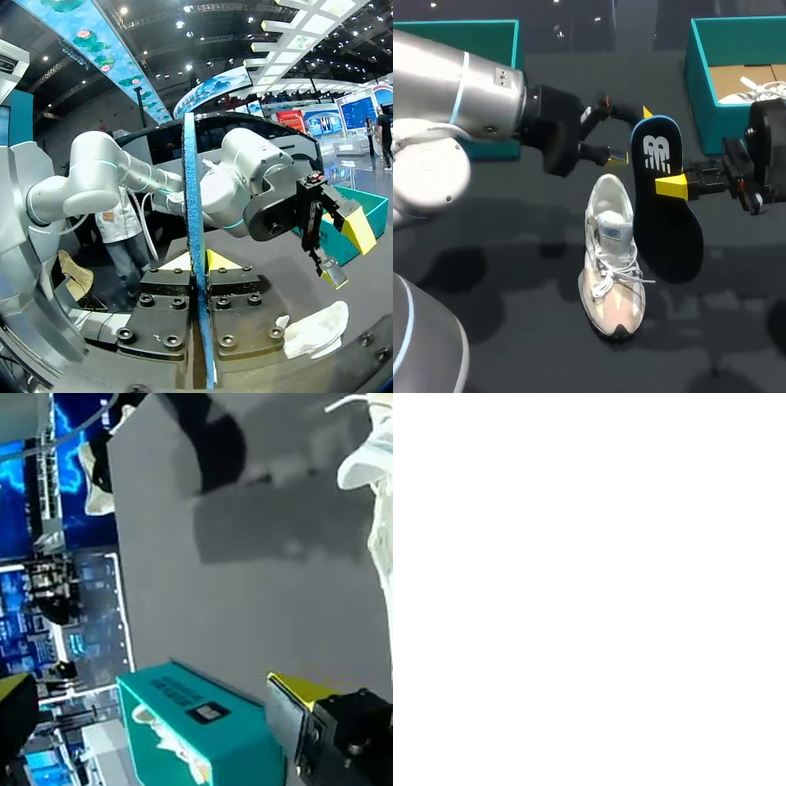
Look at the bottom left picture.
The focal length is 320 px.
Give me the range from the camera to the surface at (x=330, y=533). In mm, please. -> 321 millimetres
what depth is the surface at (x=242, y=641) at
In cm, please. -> 49.1 centimetres
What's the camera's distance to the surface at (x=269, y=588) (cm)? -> 42.0 centimetres
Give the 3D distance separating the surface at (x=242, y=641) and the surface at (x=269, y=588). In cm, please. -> 11.3 centimetres
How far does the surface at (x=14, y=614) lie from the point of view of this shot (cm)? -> 545.2 centimetres
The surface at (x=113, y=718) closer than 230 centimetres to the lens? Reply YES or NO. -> NO
